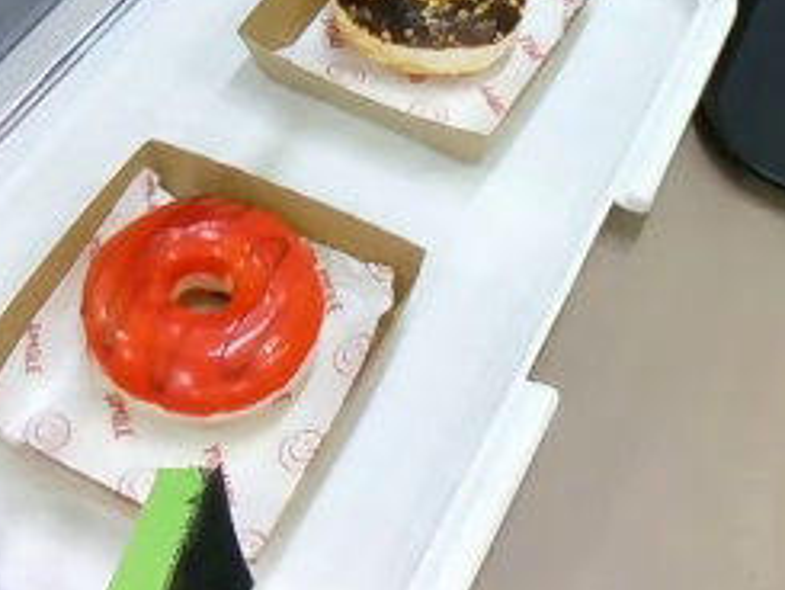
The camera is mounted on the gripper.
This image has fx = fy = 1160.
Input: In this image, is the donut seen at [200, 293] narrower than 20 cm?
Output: yes
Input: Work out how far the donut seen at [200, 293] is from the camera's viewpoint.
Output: The depth is 43.1 cm.
